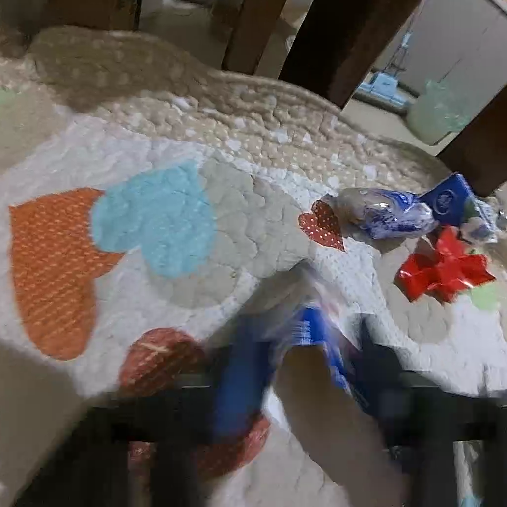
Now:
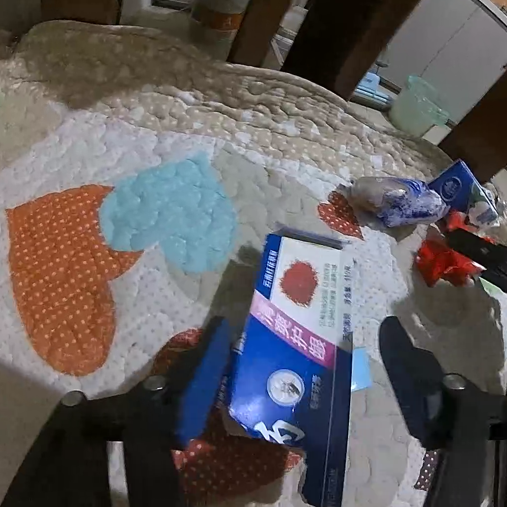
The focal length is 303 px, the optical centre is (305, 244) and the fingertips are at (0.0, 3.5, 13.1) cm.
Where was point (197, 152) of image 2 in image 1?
[186, 159]
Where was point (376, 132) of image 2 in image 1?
[371, 141]
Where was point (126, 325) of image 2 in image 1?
[106, 319]
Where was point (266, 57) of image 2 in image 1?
[259, 64]
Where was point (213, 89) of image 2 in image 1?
[208, 96]
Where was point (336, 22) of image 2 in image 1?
[332, 28]
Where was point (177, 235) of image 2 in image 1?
[158, 239]
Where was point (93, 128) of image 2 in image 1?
[92, 132]
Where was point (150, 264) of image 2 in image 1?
[131, 266]
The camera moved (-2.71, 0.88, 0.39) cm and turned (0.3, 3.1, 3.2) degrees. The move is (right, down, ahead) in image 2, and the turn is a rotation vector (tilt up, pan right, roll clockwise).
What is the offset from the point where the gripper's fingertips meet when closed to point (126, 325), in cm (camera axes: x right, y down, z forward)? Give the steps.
Same point in image 1: (106, 319)
Lens distortion: too large to triangulate
Estimated depth ≈ 13.2 cm
Right of the camera ≈ -9.2 cm
Down from the camera ≈ 4.1 cm
Offset = (right, down, depth) - fingertips = (-9.2, 4.1, 13.2) - (0.0, 3.5, 13.1) = (-9.2, 0.6, 0.1) cm
Is that point where the fingertips would close? no
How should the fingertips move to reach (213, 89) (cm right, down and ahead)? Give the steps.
Same point in image 1: (208, 96)
Lens distortion: too large to triangulate
Estimated depth ≈ 22.3 cm
Right of the camera ≈ -7.7 cm
Down from the camera ≈ -13.1 cm
Offset = (right, down, depth) - fingertips = (-7.7, -13.1, 22.3) - (0.0, 3.5, 13.1) = (-7.7, -16.6, 9.2) cm
Is that point where the fingertips would close? no
